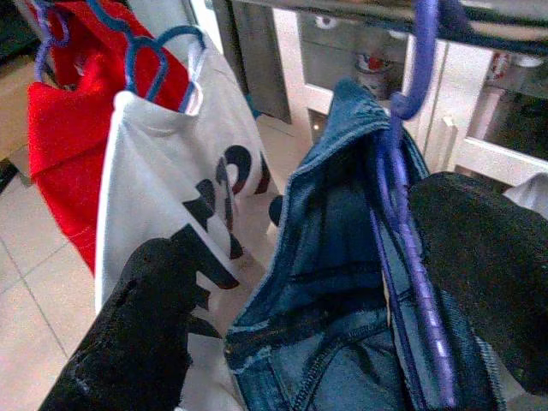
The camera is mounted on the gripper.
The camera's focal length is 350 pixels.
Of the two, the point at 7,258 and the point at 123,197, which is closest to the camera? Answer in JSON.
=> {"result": "point at 123,197"}
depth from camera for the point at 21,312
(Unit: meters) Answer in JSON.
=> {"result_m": 0.849}
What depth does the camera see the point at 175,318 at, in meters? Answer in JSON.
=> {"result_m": 0.081}
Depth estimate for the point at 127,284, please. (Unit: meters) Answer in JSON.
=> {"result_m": 0.075}
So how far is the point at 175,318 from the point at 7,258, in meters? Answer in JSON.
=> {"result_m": 1.090}
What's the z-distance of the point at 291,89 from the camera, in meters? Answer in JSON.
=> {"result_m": 0.718}
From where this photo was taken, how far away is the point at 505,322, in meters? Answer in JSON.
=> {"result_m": 0.068}
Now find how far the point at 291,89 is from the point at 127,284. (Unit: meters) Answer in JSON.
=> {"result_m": 0.692}
